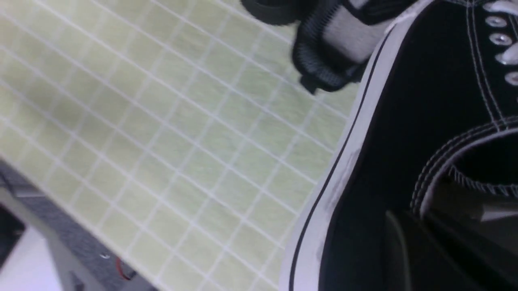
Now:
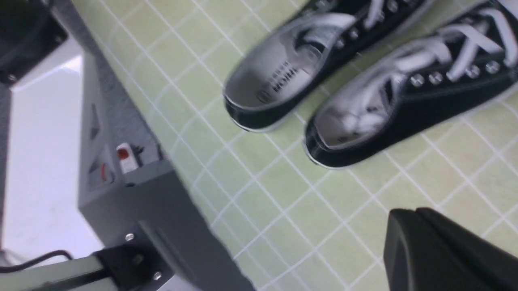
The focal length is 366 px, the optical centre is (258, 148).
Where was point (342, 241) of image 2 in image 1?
out of view
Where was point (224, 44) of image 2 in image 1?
[165, 210]
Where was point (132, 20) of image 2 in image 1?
[81, 205]
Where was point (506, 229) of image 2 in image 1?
out of view
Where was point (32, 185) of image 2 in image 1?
out of view
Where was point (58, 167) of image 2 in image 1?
out of view
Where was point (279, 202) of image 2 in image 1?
out of view
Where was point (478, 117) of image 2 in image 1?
hidden
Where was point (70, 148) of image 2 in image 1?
out of view
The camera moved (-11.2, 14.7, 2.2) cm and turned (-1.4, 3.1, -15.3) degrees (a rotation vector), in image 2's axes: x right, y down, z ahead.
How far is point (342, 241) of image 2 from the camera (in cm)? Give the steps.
Match in image 1: out of view, so can't triangulate
Estimated depth ~ 37.3 cm
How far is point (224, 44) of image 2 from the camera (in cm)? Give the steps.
Match in image 1: (165, 210)
Lens distortion: small
With the camera's turn undone = (165, 210) rotated by (1.4, -3.1, 15.3) degrees = (132, 172)
Disparity in y = 172 - 44 = 128 px
Pixels from centre = 172 - 148 = 24 px
Depth = (focal length * move down - pixels from centre * move ahead) / disparity = (366 * 14.7 - 24 * 2.2) / 128 = (5380.2 - 52.8) / 128 = 5327.4 / 128 = 41.6 cm
